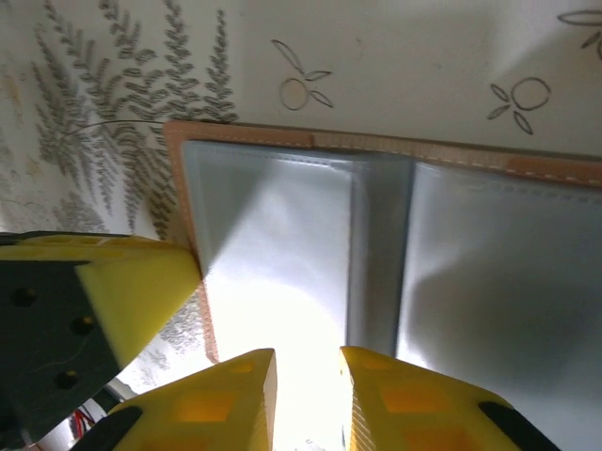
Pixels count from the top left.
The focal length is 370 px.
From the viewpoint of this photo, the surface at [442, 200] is 3.2in away.
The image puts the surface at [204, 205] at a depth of 4.9in.
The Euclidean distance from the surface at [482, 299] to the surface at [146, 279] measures 3.9in.
